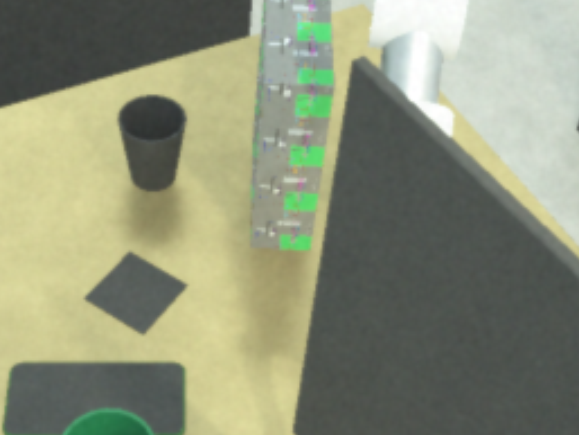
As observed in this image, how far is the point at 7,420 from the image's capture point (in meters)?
0.92

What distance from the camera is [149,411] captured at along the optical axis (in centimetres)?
93.7

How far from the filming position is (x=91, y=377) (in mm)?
954

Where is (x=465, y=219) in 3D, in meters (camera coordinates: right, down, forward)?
(0.083, 0.001, 0.515)

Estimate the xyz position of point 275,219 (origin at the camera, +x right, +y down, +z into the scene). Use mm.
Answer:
(-13, 2, 1043)

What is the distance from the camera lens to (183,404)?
0.94 m

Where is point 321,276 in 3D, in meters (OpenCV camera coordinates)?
(0.019, 0.036, 0.671)

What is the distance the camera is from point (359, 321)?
651mm

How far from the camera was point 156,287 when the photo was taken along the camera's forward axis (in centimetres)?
103.1

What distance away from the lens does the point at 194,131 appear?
3.856 feet

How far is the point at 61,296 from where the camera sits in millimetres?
1018

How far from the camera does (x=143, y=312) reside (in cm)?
101.1
